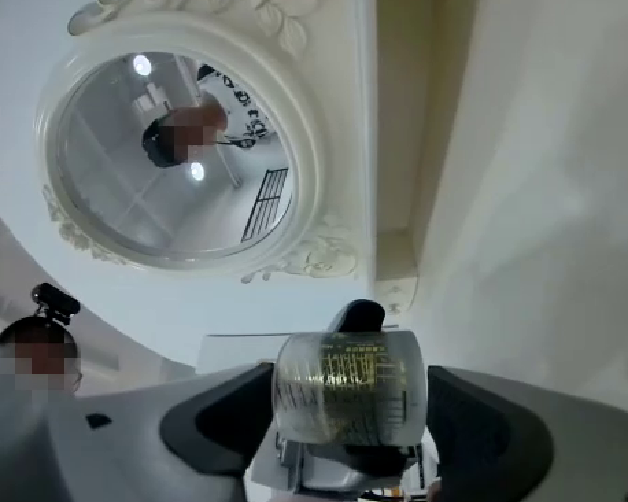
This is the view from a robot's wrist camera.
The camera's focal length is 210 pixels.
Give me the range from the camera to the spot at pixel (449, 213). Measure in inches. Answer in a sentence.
The spot at pixel (449, 213) lies at roughly 8.0 inches from the camera.
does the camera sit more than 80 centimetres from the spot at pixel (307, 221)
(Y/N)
N.
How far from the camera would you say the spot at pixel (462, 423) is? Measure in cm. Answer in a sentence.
From the lens, the spot at pixel (462, 423) is about 5.5 centimetres away.
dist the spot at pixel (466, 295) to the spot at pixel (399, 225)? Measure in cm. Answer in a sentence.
distance from the spot at pixel (466, 295) to the spot at pixel (399, 225) is roughly 23.0 centimetres
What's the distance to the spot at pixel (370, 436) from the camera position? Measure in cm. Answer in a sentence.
The spot at pixel (370, 436) appears at a camera distance of 7.7 centimetres.
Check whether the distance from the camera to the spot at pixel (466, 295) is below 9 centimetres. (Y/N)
N.
